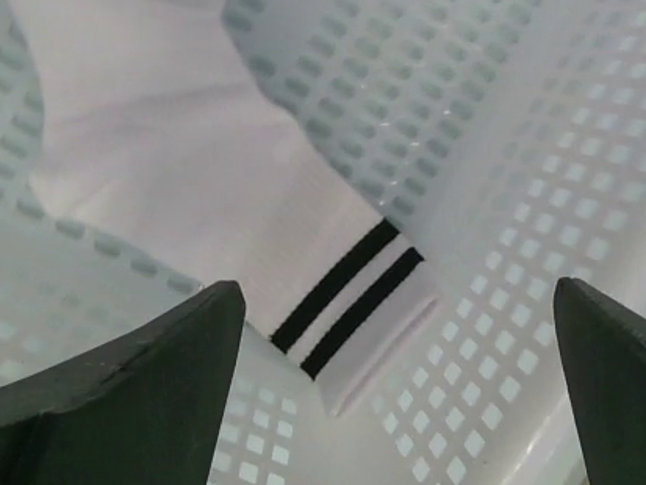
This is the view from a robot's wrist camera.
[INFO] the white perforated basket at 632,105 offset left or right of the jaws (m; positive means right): +0.08
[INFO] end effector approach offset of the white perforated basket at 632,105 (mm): 75
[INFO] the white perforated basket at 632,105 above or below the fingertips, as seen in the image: above
